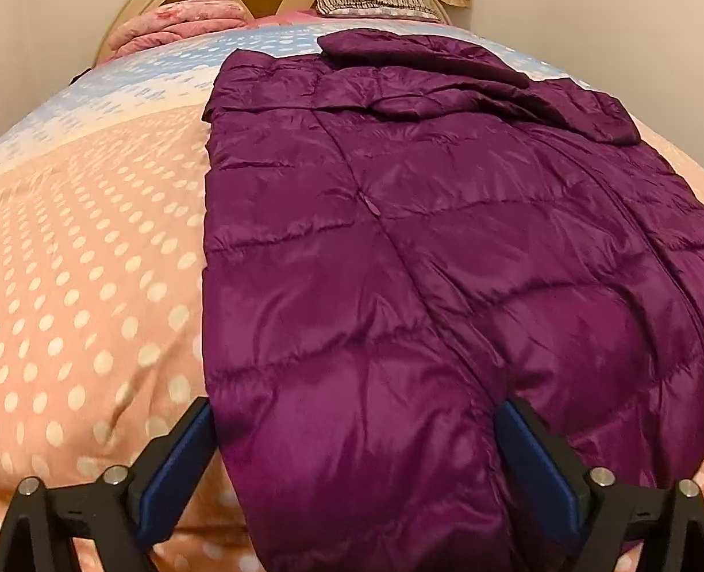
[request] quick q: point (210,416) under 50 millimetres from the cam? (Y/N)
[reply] N.
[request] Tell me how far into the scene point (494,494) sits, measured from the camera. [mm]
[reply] Looks like 91 millimetres.
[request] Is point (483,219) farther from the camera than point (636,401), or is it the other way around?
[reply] Point (483,219) lies farther out.
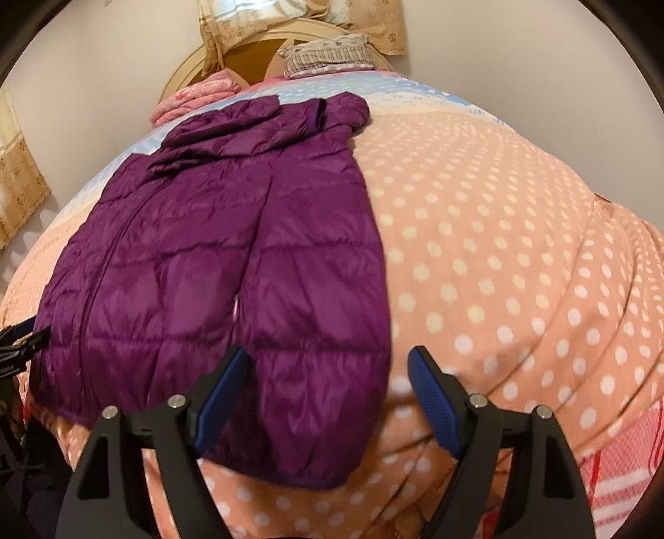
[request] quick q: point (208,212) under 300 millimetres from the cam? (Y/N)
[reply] Y.
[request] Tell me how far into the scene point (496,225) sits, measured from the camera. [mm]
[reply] Looks like 144 millimetres.
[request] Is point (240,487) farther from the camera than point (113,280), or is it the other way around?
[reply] Point (113,280) lies farther out.
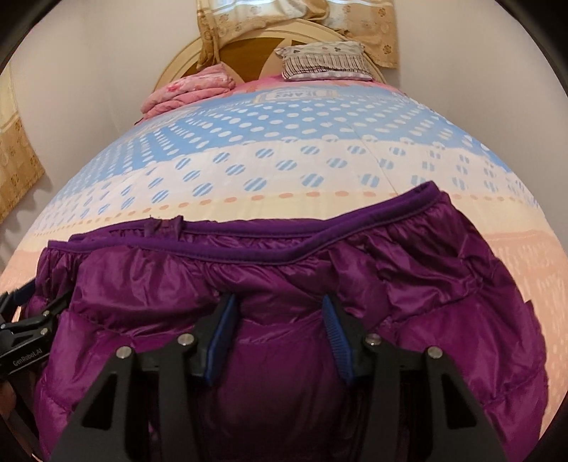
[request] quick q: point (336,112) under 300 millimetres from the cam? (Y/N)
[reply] N.
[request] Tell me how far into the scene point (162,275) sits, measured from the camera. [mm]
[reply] Looks like 104 millimetres.
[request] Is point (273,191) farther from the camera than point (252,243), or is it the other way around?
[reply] Point (273,191) lies farther out.
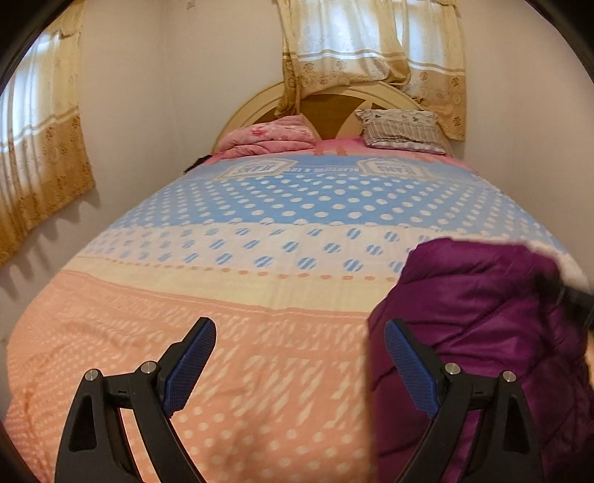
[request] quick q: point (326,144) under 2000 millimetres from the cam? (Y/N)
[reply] Y.
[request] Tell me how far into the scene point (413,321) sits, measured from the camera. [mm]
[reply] Looks like 150 millimetres.
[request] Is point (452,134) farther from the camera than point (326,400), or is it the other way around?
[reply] Point (452,134) lies farther out.
